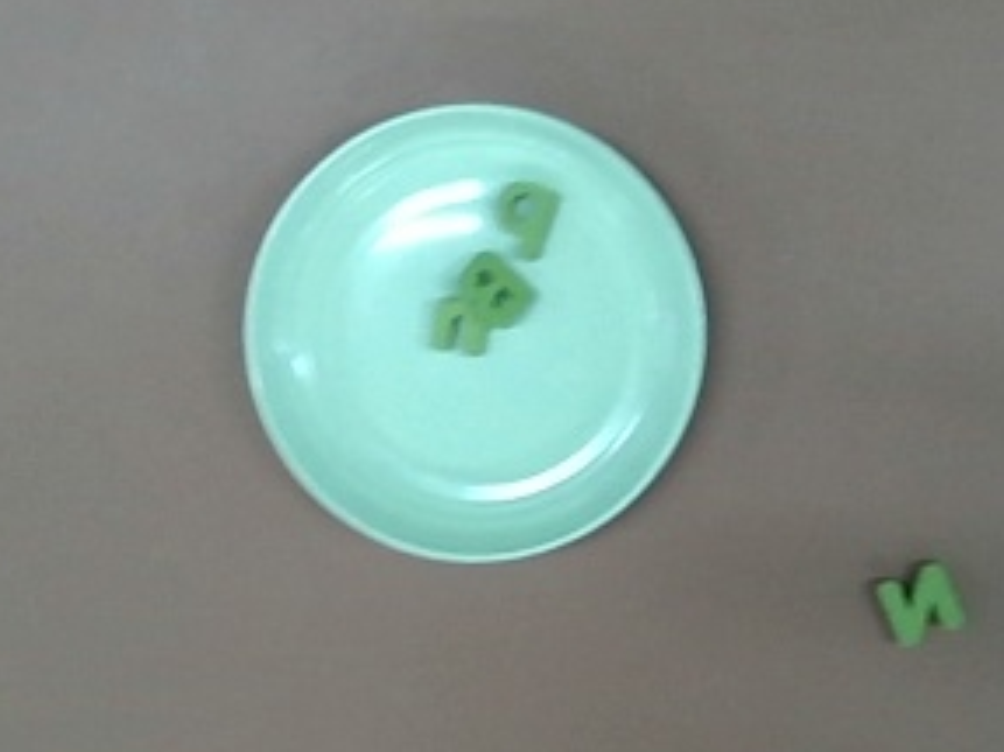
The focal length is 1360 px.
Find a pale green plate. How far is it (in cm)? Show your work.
Location: (547, 473)
Edges: (243, 334), (708, 334)
Size in the image = 708 - 243 = 465 px
Actual size: about 20.3 cm
Depth = focal length * actual size / size in the image = 1360 * 20.3 / 465 = 59.4 cm
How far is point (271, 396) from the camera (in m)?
0.606
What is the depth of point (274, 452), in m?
0.633
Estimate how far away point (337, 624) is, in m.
0.641
